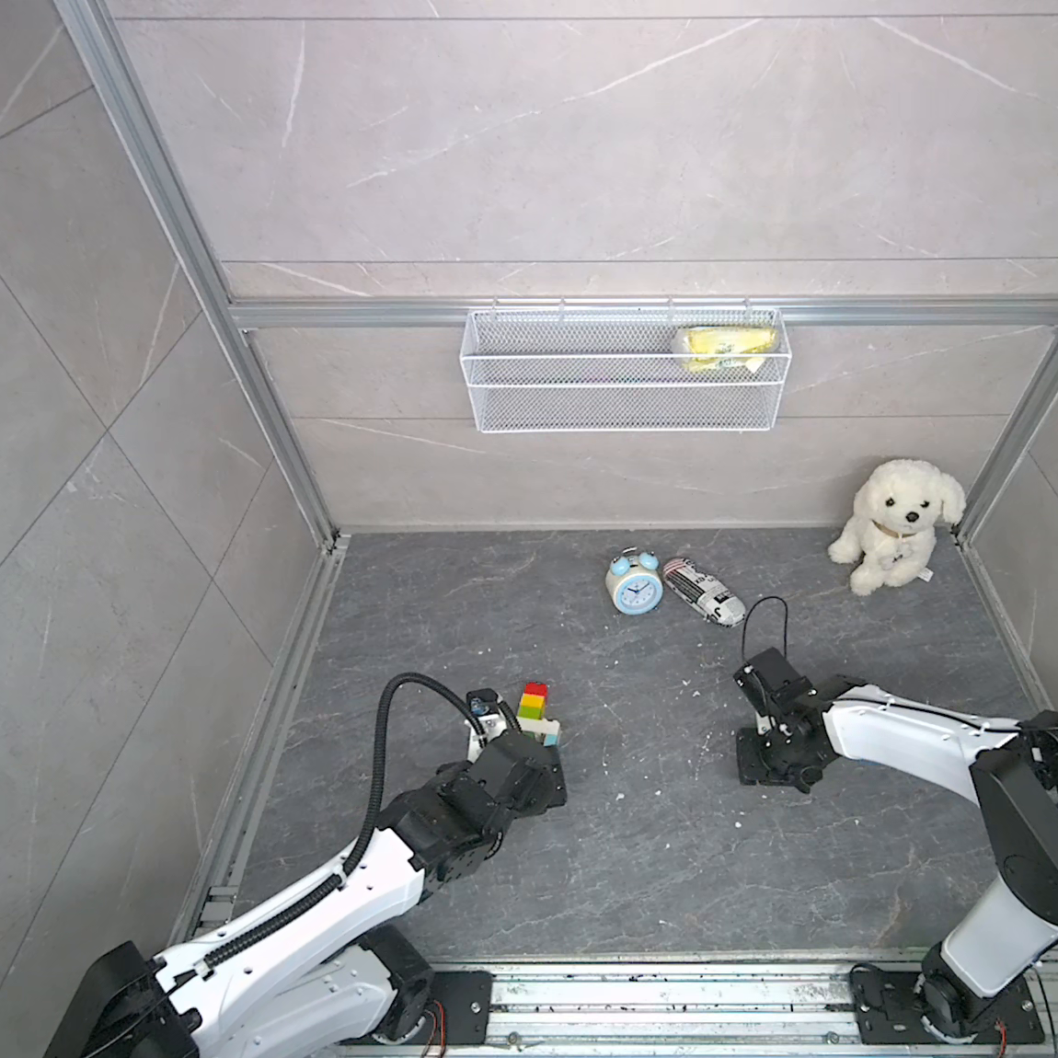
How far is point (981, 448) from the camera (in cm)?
113.8
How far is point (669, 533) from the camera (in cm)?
122.9
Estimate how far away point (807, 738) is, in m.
0.682
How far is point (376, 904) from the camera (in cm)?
51.5
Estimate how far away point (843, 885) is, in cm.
84.1
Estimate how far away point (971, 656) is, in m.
1.061
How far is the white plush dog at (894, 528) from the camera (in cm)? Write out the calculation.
Endpoints: (855, 593), (932, 464)
Actual span ≈ 23.7 cm
Span in the image = √((932 − 855)² + (593 − 464)²) = 150 px
Focal length ≈ 670 px
Depth = focal length × actual span / span in the image = 670 × 23.7 / 150 = 105.9 cm
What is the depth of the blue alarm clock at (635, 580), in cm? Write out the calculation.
Endpoints: (635, 545), (635, 615)
Actual span ≈ 11.7 cm
Span in the image = 615 − 545 = 70 px
Depth = focal length × actual span / span in the image = 670 × 11.7 / 70 = 112.0 cm
